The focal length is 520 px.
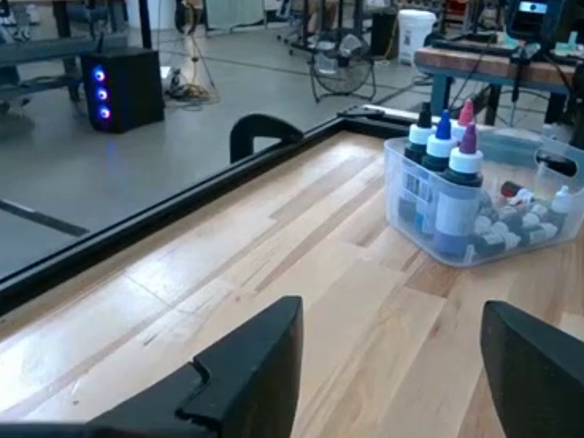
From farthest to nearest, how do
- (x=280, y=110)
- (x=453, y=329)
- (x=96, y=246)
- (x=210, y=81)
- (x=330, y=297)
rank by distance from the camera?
(x=210, y=81) > (x=280, y=110) > (x=96, y=246) > (x=330, y=297) > (x=453, y=329)

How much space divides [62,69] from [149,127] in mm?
927

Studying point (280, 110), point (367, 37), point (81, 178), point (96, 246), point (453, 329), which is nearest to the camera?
point (453, 329)

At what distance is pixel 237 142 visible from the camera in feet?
2.327

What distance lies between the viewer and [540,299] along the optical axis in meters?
0.409

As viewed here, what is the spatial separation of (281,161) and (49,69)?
3.645 m

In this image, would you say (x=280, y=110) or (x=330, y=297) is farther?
(x=280, y=110)

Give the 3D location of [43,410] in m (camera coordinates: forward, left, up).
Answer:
(0.310, 0.141, -0.110)

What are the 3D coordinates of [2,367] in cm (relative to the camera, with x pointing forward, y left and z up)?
(34.4, 18.1, -9.4)

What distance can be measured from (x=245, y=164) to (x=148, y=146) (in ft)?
8.536

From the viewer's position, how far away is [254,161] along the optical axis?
651 millimetres

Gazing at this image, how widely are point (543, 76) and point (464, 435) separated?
160.0cm

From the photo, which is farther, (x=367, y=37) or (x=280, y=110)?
(x=367, y=37)

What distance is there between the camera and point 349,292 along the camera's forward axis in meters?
0.420

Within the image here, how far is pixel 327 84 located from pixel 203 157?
6.264 ft

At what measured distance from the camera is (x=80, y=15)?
3408mm

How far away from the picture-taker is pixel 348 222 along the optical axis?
539 mm

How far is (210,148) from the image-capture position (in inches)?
122.07

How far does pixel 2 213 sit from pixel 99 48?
1501 millimetres

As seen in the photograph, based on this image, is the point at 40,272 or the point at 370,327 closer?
the point at 370,327

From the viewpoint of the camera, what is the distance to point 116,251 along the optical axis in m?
0.474

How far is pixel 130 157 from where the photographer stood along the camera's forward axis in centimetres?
292.4

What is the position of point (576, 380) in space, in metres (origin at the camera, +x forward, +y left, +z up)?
(0.065, -0.039, -0.022)
